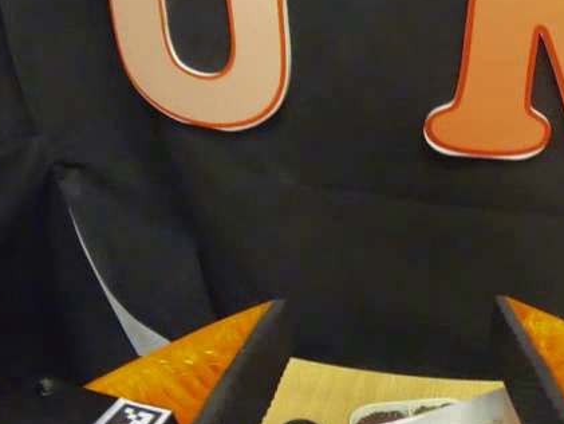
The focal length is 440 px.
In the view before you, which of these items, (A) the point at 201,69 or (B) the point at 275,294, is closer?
(A) the point at 201,69

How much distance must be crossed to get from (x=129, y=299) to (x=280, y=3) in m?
0.753

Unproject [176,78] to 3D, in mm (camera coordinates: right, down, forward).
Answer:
(-142, -183, 512)

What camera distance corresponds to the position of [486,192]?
15.91 inches

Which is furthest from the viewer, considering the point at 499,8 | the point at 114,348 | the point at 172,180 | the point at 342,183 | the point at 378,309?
the point at 114,348

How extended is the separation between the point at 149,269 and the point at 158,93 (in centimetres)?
44.0

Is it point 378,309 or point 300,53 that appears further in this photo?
point 378,309

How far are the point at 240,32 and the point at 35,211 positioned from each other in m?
0.523

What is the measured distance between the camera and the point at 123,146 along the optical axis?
0.690 meters

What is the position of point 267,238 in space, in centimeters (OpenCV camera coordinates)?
(-2.2, 4.3, 61.1)

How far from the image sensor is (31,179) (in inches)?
26.10

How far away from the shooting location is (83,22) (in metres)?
0.560

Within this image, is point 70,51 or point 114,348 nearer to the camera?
point 70,51

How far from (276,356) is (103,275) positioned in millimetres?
805

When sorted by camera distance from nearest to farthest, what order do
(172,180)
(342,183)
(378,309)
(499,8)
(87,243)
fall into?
(499,8) → (342,183) → (378,309) → (172,180) → (87,243)

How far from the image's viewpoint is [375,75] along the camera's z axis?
38.2 cm

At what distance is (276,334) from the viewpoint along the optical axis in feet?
0.478

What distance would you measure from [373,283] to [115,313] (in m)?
0.622

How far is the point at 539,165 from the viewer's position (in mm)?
362

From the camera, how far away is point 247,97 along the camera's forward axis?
471 millimetres

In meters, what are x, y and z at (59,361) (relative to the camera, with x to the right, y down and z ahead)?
(-0.469, 0.362, 0.747)

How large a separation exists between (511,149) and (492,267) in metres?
0.176

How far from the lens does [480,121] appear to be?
1.173ft
